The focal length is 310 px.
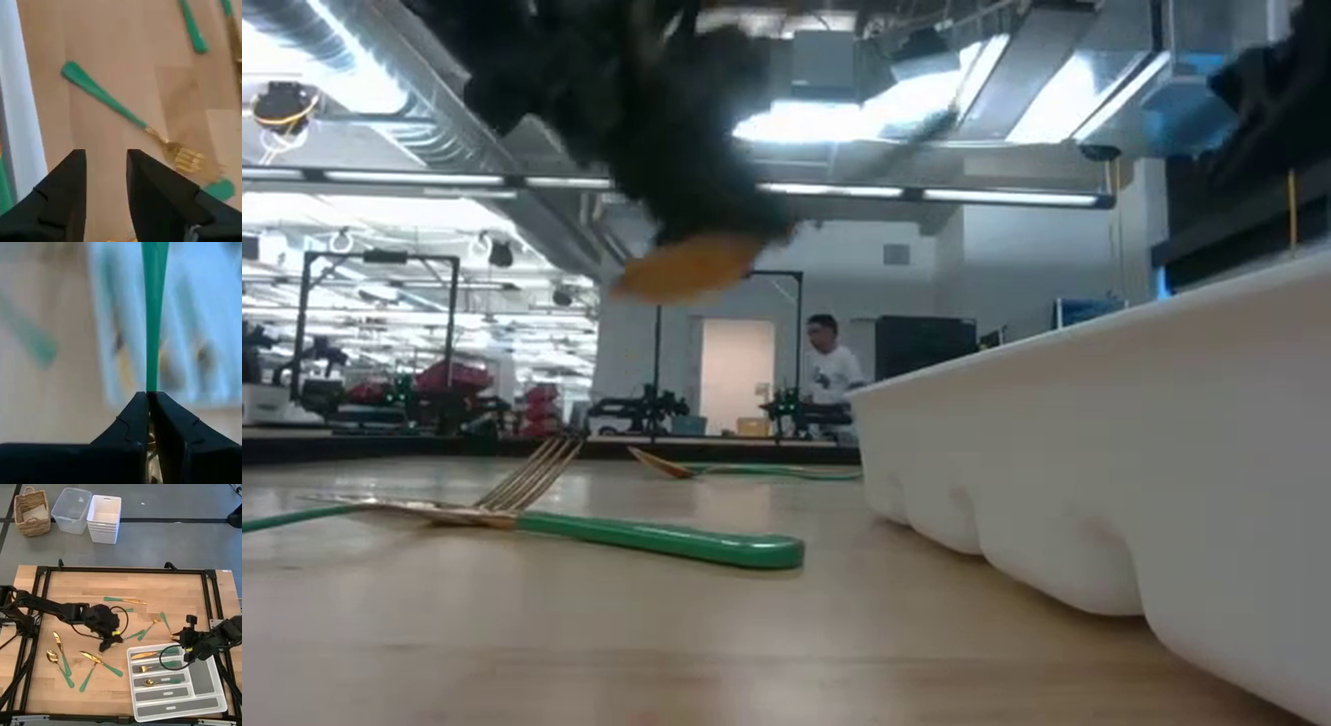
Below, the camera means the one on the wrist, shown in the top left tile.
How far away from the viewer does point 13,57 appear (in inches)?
9.43

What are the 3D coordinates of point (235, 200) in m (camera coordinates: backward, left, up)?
(-0.309, -0.105, -0.073)

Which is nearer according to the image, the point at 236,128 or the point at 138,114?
the point at 138,114

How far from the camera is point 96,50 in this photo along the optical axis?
0.32 m

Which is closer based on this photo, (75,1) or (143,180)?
(143,180)

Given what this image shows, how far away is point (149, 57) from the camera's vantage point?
1.106ft

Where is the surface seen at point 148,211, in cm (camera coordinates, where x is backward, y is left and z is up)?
(-8.6, -0.7, -2.4)

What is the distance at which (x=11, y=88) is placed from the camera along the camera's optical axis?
25.4 cm

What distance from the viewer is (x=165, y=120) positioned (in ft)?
1.03

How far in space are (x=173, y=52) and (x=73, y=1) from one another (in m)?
0.12

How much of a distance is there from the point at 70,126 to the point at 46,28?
10.5 centimetres

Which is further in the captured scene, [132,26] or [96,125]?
[132,26]

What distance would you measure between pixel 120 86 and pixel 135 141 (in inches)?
2.24

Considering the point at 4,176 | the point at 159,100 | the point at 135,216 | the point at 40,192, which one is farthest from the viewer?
the point at 159,100

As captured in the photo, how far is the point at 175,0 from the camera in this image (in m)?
0.38

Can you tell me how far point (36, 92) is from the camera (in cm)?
27.7

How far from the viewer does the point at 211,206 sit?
7.0 centimetres

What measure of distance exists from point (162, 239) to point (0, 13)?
24.9 centimetres

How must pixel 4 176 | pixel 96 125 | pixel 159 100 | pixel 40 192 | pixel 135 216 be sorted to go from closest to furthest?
pixel 40 192 → pixel 135 216 → pixel 4 176 → pixel 96 125 → pixel 159 100

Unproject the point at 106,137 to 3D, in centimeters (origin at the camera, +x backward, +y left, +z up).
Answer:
(-28.5, 1.4, -1.5)

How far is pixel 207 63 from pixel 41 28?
18.4 cm

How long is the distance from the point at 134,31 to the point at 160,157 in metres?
0.14

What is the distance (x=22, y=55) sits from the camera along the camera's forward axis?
0.23m
